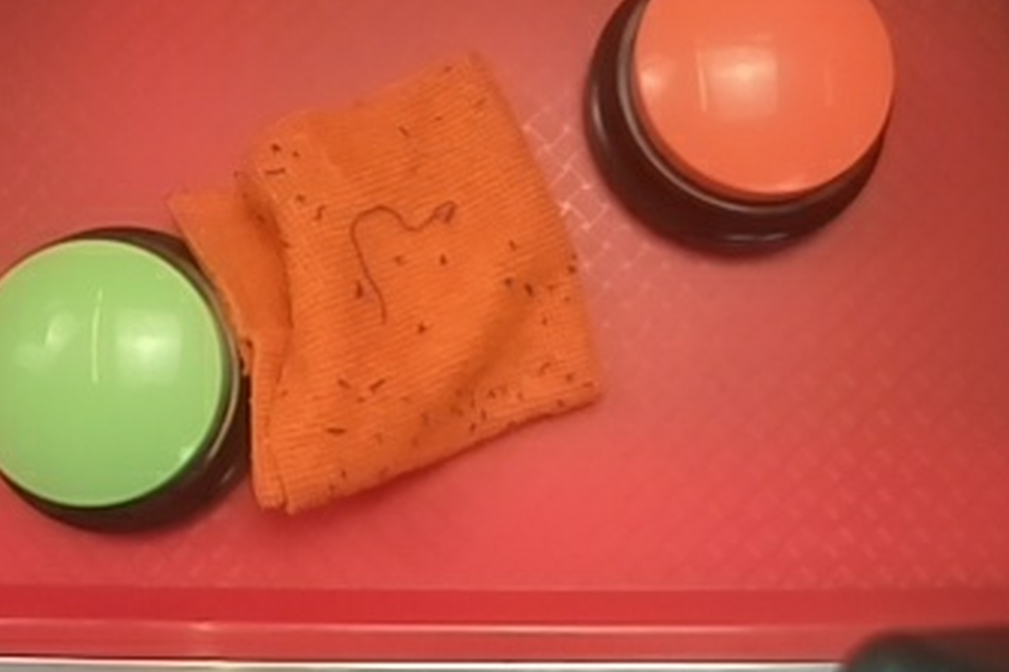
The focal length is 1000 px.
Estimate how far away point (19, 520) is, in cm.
28.3
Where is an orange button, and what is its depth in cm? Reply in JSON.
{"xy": [758, 76], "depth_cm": 26.0}
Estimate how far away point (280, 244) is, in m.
0.260
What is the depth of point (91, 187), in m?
0.289
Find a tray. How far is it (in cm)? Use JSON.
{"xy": [908, 484], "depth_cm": 29.2}
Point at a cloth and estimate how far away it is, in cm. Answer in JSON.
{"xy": [412, 289], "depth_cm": 26.1}
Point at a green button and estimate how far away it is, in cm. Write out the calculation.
Position in the image: (100, 373)
Endpoints: (55, 245), (140, 501)
Size in pixels = sqrt((140 - 55)^2 + (501 - 245)^2) = 270 px
True size: about 7.0 cm
Depth = focal length * true size / size in pixels = 1000 * 7.0 / 270 = 25.9 cm
